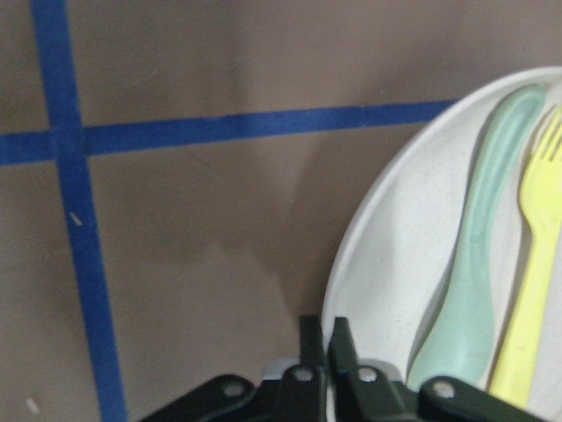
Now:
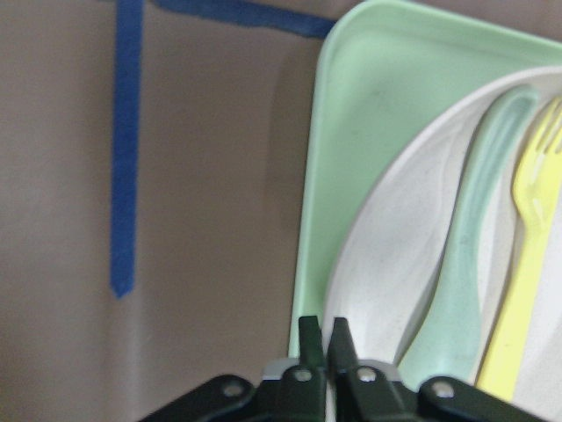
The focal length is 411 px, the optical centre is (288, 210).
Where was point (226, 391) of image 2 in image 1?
on the gripper
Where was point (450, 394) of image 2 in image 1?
on the gripper
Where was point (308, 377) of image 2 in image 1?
on the gripper
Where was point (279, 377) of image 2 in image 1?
on the gripper
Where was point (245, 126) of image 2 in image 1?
out of view
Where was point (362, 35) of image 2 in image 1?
out of view
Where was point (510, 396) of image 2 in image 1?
out of view
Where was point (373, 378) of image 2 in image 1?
on the gripper
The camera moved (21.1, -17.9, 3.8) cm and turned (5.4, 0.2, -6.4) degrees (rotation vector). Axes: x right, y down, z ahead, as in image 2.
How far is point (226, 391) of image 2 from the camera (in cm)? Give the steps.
Match in image 1: it moves with the camera, so can't triangulate
Depth: about 10.1 cm
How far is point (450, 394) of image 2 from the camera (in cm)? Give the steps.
Match in image 1: it moves with the camera, so can't triangulate
Depth: about 10.0 cm
